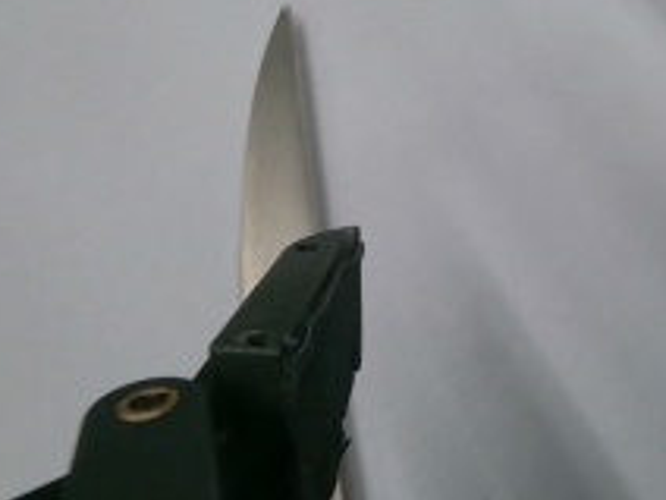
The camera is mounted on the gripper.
[request] What's the camera's distance to the surface at <161, 86> (cm)? Write numbers in words.
[reply] Twenty centimetres
[request] Could you estimate how far the knife at <278, 165> is from the camera (cm)? Write numbers in words.
[reply] Eighteen centimetres
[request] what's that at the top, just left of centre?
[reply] a knife blade
[request] In this image, is the surface at <362, 83> over 10 centimetres away from the camera?
[reply] Yes
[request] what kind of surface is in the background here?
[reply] It's a plain, pale grey-white surface with soft shadows.
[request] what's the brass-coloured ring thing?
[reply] an eyelet on a dark green part
[request] Is the surface at <183, 70> more in the foreground than the surface at <532, 463>?
[reply] No
